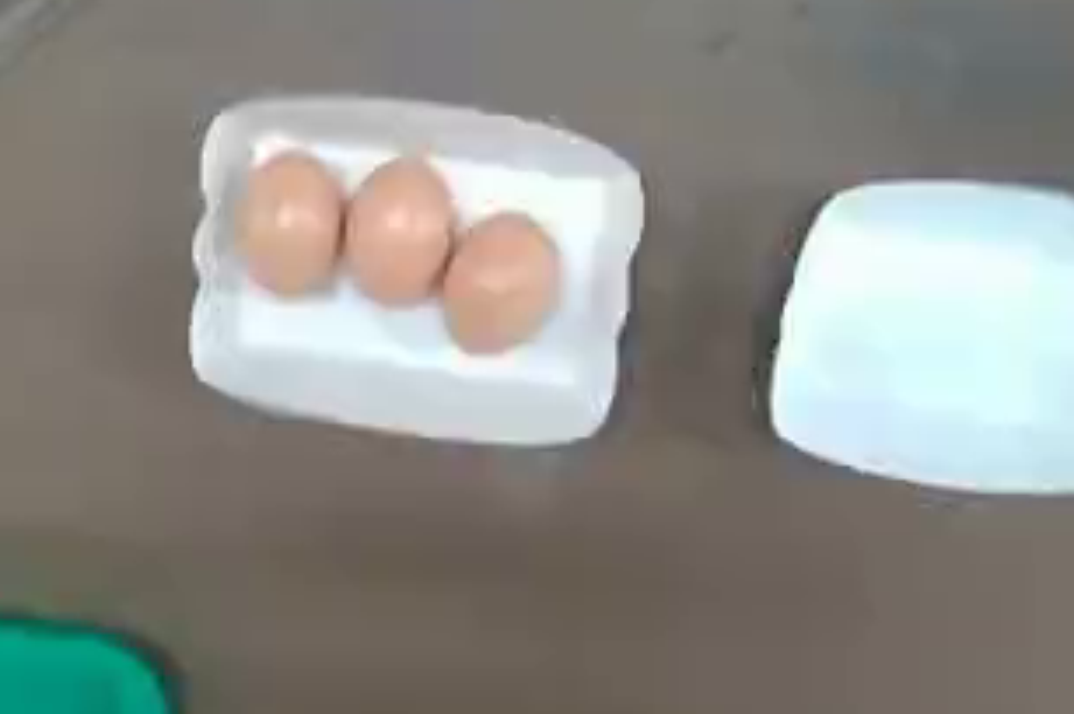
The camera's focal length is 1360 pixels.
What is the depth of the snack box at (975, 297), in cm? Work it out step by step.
Actual size ≈ 12.4 cm
Endpoints: (935, 489), (1000, 185)
Size in the image = √((1000 − 935)² + (489 − 185)²) = 311 px
Distance from the camera = focal length × actual size ÷ size in the image = 1360 × 12.4 ÷ 311 = 54.2 cm
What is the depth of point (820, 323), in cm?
54.9
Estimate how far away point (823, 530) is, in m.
0.59
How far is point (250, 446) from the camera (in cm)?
59.2
